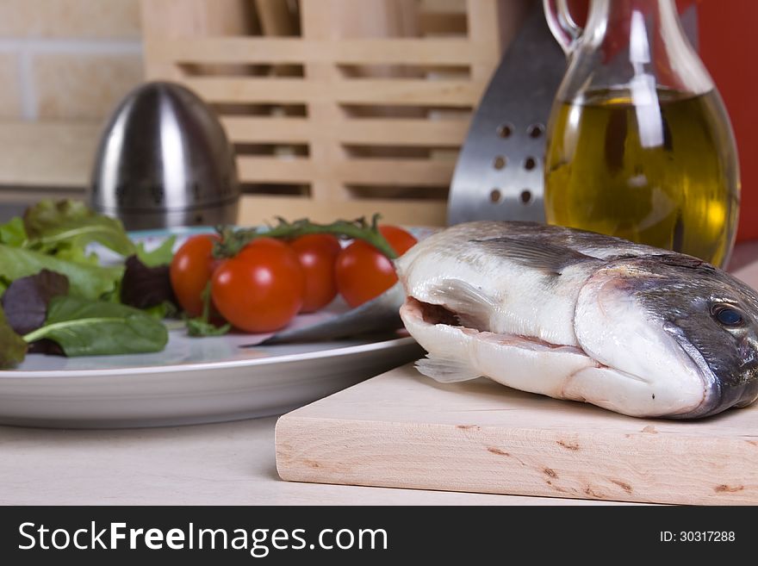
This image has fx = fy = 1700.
Measured along its longest side, the wooden slat seen at (316, 50) is about one hundred seventy-three millimetres.
The physical width of the olive oil in bottle comes out to sixty-nine millimetres.
The red cherry tomato seen at (259, 286) has a width of thirty-one millimetres.
The image puts the wooden slat seen at (316, 50) at a depth of eight hundred seventy-three millimetres.
